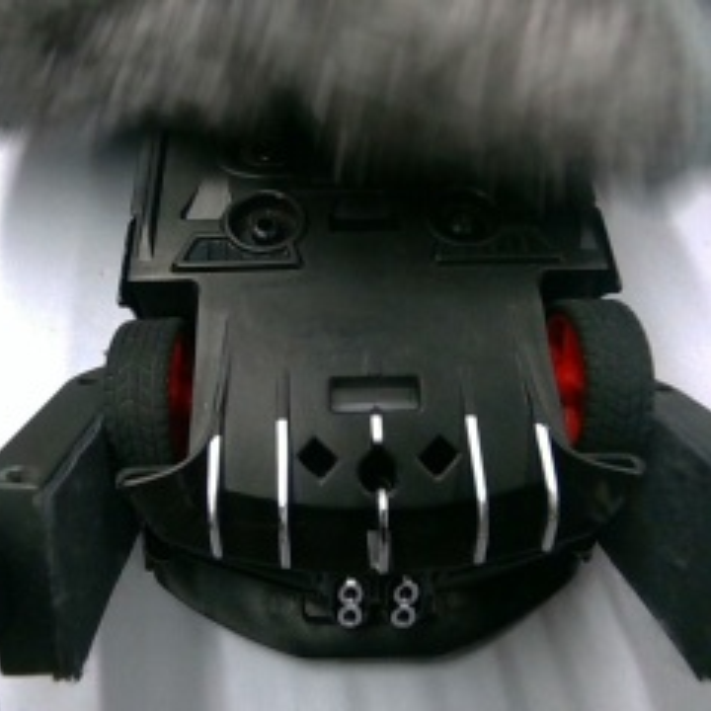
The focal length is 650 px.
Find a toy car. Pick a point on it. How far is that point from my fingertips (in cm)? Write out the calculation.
Where the fingertips would meet: at (349, 392), depth ≈ 11.2 cm
Toy car: at (380, 377), depth ≈ 7.2 cm
Forward = object depth - fingertip depth = 7.2 - 11.2 = -4.0 cm
Right of the fingertips ≈ 0.0 cm
Down from the fingertips ≈ -0.4 cm
Total distance = √(forward² + right² + down²) = √((-4.0)² + 0.0² + (-0.4)²) = 4.0 cm
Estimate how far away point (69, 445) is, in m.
0.069
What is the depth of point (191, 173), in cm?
8.6
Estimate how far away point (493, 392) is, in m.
0.071
